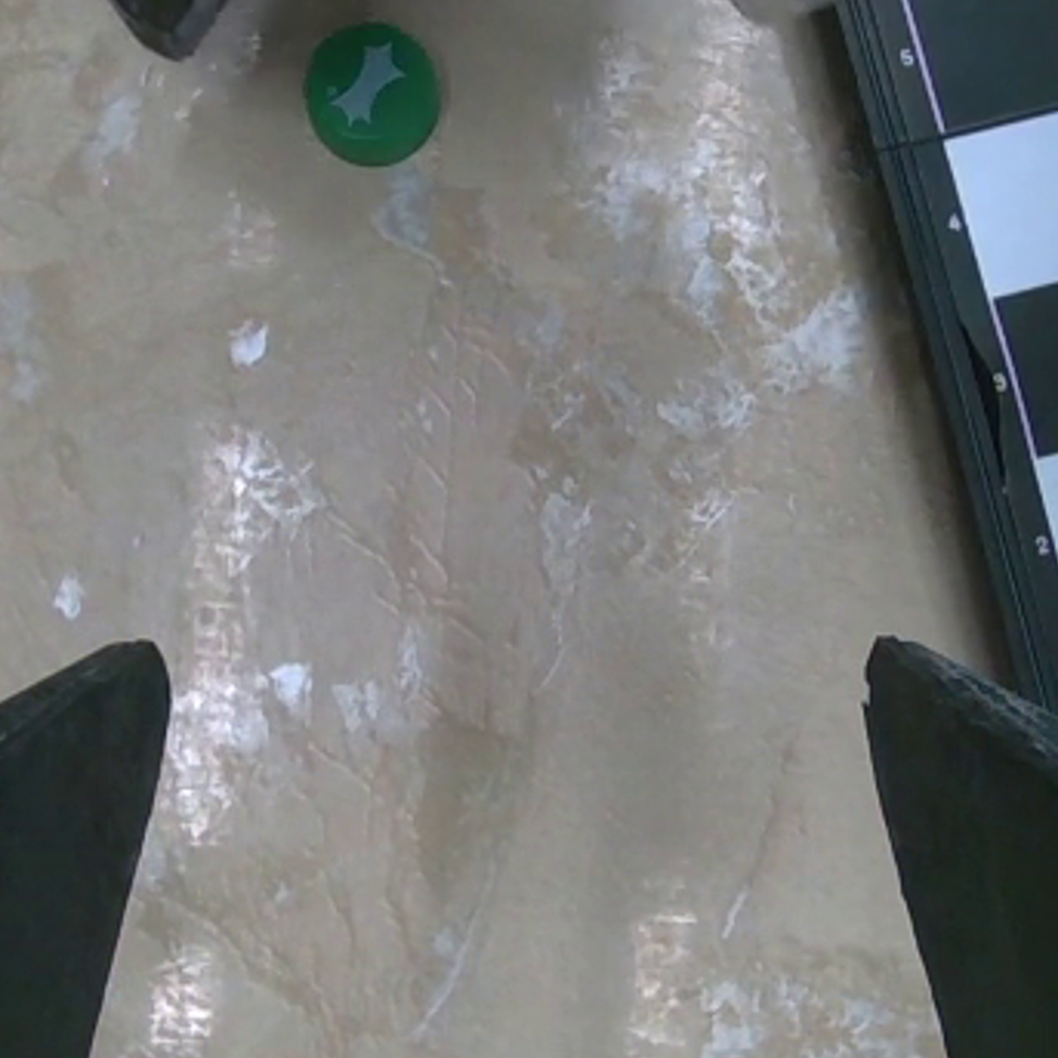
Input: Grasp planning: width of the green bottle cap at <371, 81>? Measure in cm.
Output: approximately 2.9cm
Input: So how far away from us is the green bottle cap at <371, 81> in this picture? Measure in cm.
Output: approximately 26.6cm
